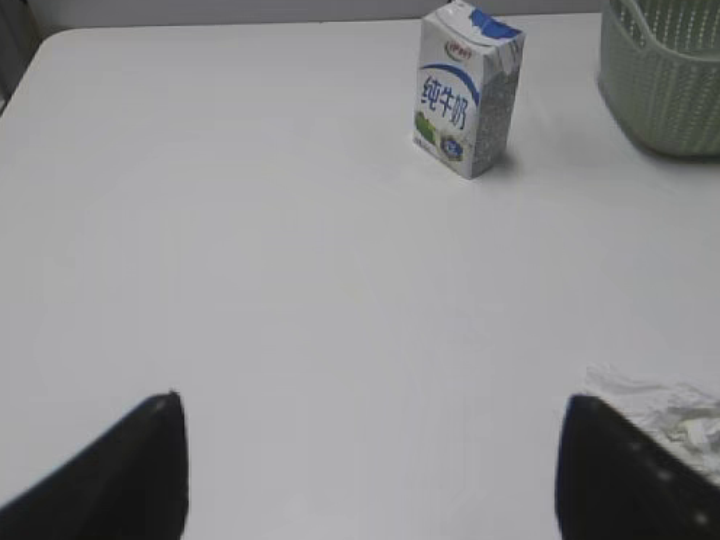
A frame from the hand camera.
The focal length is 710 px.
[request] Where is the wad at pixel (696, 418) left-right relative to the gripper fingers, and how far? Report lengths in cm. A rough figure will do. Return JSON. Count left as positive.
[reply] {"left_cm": -17}
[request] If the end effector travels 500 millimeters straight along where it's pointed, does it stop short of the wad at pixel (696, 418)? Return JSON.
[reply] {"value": false}
